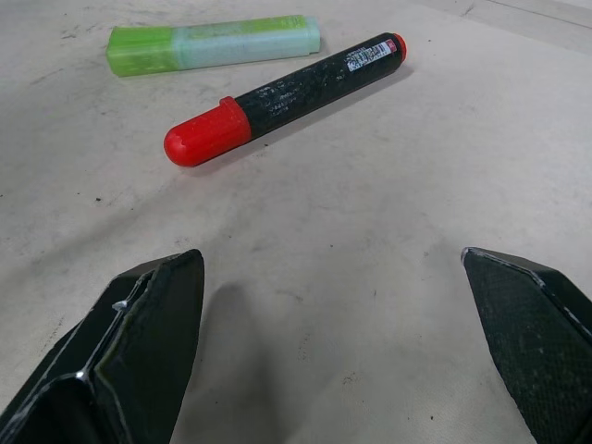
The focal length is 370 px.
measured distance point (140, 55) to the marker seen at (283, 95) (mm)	79
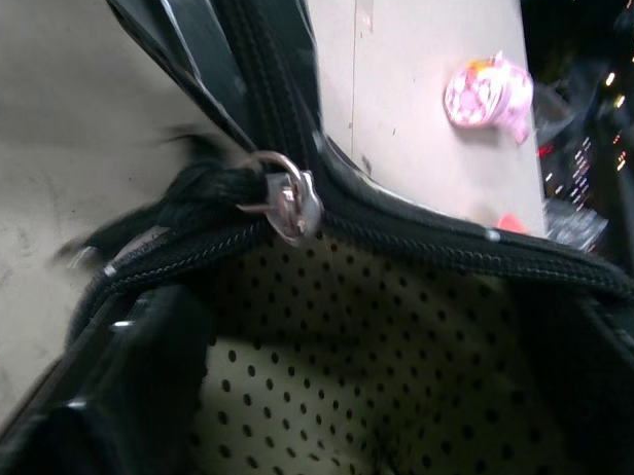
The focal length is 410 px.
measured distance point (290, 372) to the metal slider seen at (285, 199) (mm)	70
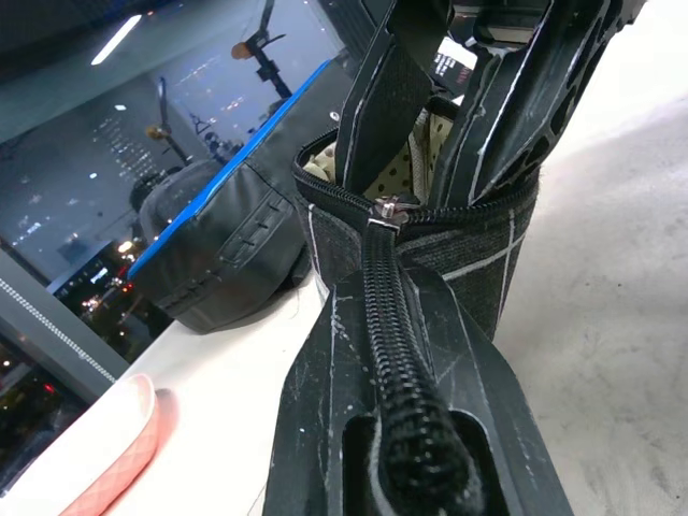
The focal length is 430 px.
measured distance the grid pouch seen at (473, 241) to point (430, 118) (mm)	69
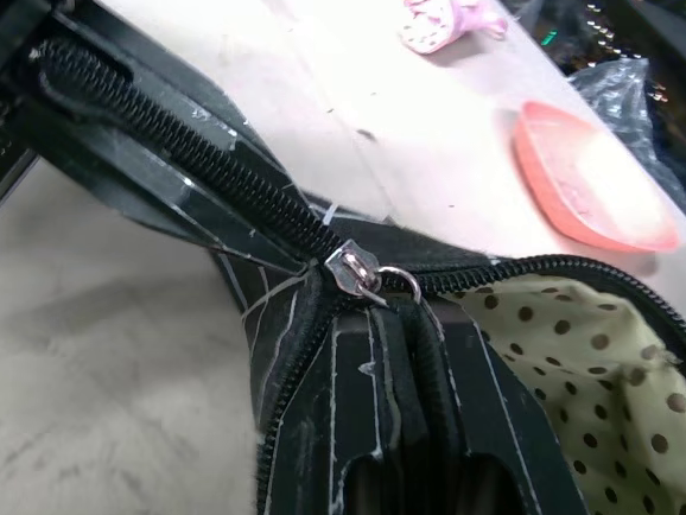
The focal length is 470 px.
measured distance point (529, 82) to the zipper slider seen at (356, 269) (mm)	474
